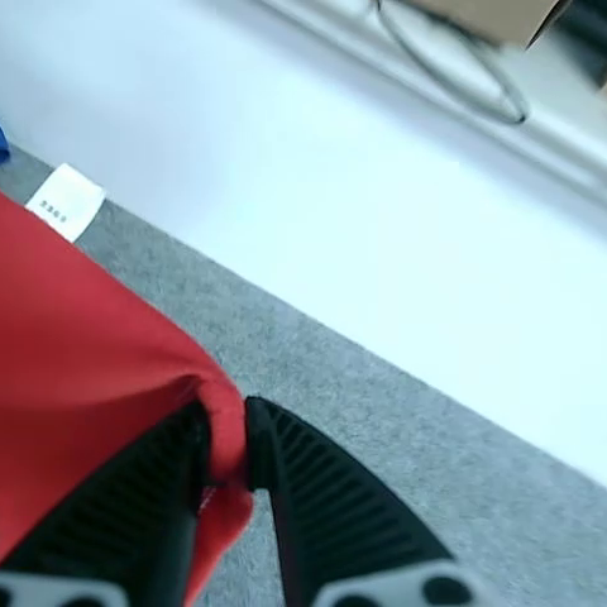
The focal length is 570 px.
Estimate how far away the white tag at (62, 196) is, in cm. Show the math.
Physical size: about 5.5 cm
Endpoints: (44, 182), (91, 219)
Apparent size = sqrt((91 - 44)^2 + (219 - 182)^2) = 60 px
Distance from the camera = focal length * physical size / apparent size = 570 * 5.5 / 60 = 52.2 cm
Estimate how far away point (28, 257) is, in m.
0.148
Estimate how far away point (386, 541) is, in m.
0.085
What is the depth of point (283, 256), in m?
0.502
